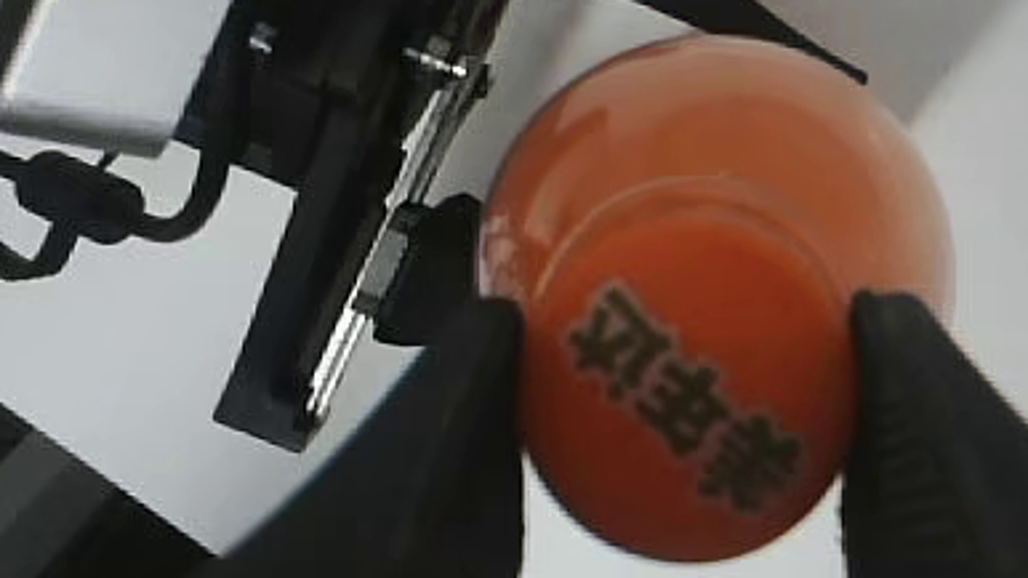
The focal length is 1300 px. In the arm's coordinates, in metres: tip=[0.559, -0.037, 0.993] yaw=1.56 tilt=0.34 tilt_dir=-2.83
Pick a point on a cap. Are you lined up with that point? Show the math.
Cap: at (691, 379)
Spot straight below the gripper: (692, 402)
Error right in the picture ≈ 0.002 m
Error up in the picture ≈ 0.007 m
Picture right, in the arm's axes = (cos(yaw), sin(yaw)) = (cos(1.56), sin(1.56)) = (0.011, 1.000)
Picture up, in the arm's axes = (-sin(yaw), cos(yaw)) = (-1.000, 0.011)
Move = error right * picture right + error up * picture up = 0.002 * (0.011, 1.000) + 0.007 * (-1.000, 0.011) = (-0.007, 0.002) m
Target = tip + move = (0.559, -0.037) + (-0.007, 0.002) = (0.552, -0.035) m
Distance to move = sqrt((-0.007)^2 + 0.002^2) = 0.007 m
Lined up (within 0.02 m)? 0.007 < 0.02, so yes
